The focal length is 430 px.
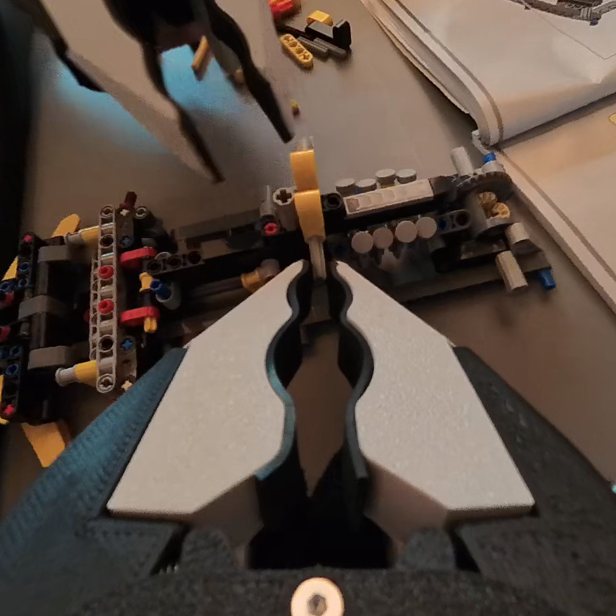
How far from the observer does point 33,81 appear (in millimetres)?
297

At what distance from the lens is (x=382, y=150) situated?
22.2 centimetres

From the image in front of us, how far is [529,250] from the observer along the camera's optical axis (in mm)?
172

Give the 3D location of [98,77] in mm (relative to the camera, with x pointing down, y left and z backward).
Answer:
(-81, 74, -155)

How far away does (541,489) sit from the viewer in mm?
65

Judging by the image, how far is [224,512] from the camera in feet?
0.216

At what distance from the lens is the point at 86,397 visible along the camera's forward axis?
0.190 metres

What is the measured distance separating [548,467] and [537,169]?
17.1 cm

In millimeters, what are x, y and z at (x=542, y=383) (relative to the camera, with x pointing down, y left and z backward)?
(29, -89, -160)

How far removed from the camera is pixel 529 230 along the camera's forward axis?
0.188 m

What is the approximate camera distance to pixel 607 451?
0.147m

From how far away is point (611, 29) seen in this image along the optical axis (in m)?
0.207

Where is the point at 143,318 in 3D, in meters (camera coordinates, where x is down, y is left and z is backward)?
(0.004, 0.064, -0.171)
